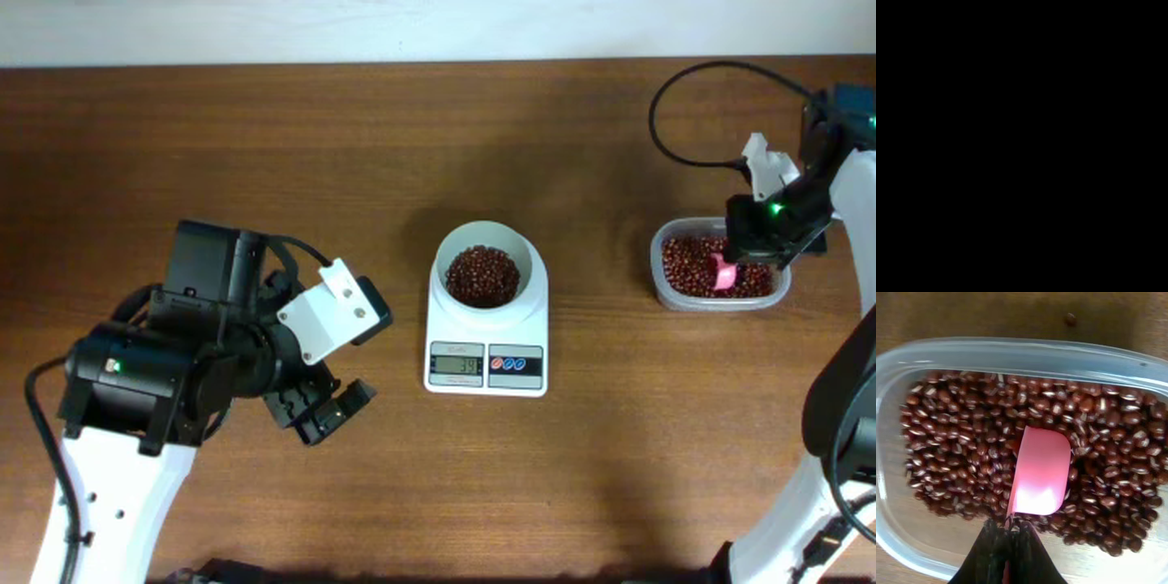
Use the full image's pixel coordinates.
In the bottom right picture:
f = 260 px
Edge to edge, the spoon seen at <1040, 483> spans 2.6 cm.
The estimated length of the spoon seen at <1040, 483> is 4.2 cm.
